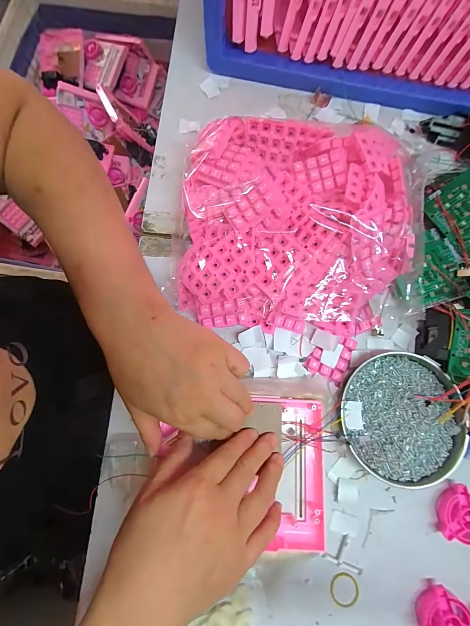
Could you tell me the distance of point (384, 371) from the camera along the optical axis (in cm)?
32.4

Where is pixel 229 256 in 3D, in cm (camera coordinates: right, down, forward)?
(-0.6, -6.1, 30.7)

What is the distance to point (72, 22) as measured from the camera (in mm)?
819

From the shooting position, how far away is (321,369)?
326mm

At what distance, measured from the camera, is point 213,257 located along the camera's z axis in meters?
0.301

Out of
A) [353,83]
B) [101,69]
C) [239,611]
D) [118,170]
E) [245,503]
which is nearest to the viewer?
[245,503]

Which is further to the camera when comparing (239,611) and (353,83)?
(353,83)

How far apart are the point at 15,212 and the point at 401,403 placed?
2.898 ft

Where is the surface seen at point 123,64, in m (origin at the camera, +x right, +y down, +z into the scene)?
(-0.314, -0.701, 0.796)

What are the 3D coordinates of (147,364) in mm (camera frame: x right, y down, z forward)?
(-64, 38, 206)

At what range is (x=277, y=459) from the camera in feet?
0.889

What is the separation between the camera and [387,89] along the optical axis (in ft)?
1.302

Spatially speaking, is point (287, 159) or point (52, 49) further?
point (52, 49)

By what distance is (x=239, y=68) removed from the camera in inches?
15.96

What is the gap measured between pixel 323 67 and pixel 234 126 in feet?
0.628

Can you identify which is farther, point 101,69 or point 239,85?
point 101,69

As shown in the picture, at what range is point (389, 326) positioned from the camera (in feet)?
1.129

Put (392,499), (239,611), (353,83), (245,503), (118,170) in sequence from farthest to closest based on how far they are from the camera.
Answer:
(118,170) > (353,83) > (392,499) > (239,611) > (245,503)

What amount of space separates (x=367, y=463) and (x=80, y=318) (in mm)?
376

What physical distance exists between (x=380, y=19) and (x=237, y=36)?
174mm

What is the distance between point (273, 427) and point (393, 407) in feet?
0.470

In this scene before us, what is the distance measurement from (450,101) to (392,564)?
1.910ft

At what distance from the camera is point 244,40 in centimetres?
37.7
